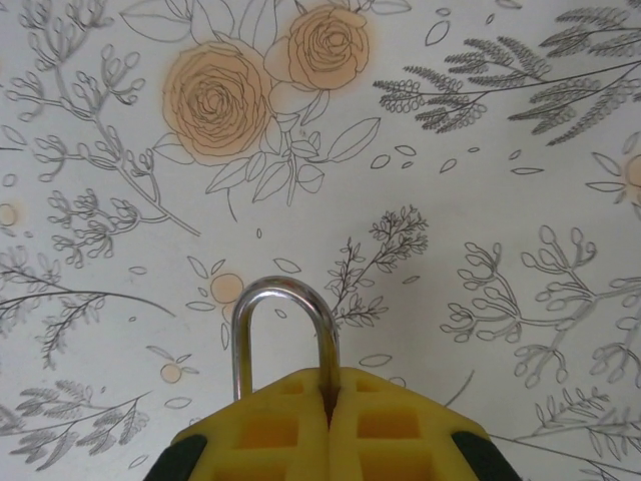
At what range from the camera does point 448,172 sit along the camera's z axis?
12.5 cm

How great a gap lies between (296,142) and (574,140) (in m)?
0.086

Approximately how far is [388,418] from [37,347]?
15.6 cm

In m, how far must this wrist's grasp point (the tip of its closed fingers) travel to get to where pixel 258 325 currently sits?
0.055

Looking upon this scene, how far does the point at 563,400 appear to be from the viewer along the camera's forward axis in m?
0.129

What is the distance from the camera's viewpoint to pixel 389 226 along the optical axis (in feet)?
0.427

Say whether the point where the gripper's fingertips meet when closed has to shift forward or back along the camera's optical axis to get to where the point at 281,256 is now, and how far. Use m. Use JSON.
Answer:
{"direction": "forward", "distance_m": 0.044}

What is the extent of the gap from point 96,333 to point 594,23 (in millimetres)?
200

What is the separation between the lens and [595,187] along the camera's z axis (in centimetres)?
11.9

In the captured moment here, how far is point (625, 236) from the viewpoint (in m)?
0.119

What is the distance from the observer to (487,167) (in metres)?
0.123

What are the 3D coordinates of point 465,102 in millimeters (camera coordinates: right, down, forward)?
(44, -43, 121)

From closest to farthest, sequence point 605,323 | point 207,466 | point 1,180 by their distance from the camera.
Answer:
point 207,466, point 605,323, point 1,180

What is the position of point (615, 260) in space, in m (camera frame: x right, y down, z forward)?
(0.091, 0.006, 0.121)

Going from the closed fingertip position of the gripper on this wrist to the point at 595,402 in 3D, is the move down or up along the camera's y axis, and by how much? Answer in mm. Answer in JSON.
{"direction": "down", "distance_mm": 18}

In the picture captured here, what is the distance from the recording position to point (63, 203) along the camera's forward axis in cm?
14.7

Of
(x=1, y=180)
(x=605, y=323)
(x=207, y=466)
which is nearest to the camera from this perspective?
(x=207, y=466)

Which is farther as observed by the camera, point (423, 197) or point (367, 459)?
point (423, 197)

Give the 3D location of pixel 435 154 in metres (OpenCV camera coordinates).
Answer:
(0.036, -0.027, 0.125)

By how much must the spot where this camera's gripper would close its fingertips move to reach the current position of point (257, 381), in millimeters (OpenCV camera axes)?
(-26, 17, 52)

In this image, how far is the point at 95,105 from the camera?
0.458 ft

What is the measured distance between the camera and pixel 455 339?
132 mm

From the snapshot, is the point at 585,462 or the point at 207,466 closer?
the point at 207,466

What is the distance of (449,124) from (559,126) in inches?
1.29

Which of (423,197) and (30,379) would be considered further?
(30,379)

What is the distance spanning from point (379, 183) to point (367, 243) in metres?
0.020
